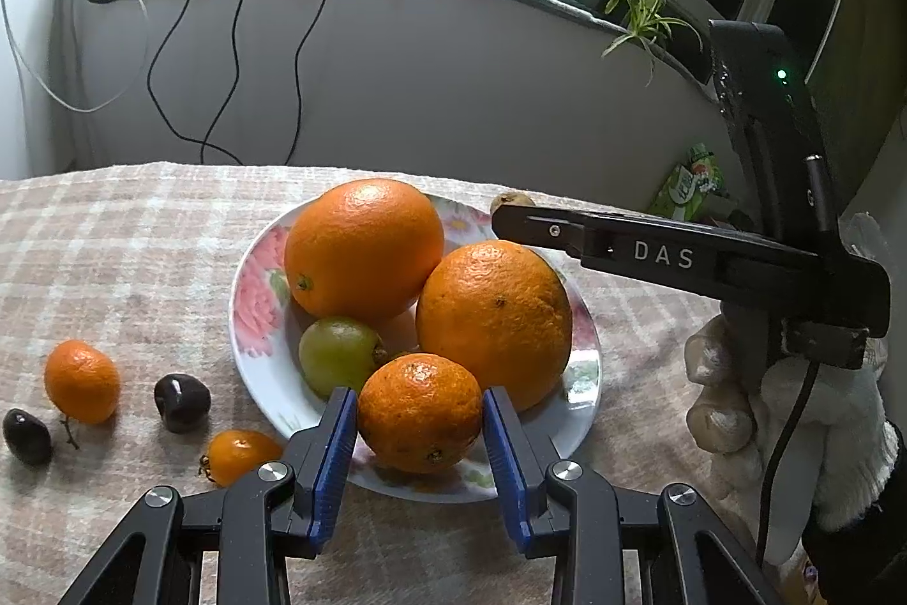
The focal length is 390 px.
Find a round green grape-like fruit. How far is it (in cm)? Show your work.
Position in the image: (340, 351)
Endpoints: (300, 362), (384, 348)
Size in the image = √((384 - 300)² + (362 - 348)²) = 85 px
Actual size ≈ 3.3 cm
Distance from the camera = focal length × actual size / size in the image = 390 × 3.3 / 85 = 15.1 cm
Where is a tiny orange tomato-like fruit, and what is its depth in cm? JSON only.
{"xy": [234, 451], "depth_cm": 12.1}
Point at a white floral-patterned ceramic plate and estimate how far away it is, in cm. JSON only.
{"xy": [266, 322], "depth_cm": 15.7}
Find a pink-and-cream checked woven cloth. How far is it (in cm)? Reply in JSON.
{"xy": [419, 604], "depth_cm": 11.2}
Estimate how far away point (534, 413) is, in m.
0.165
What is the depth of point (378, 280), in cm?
15.3
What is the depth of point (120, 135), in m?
0.411
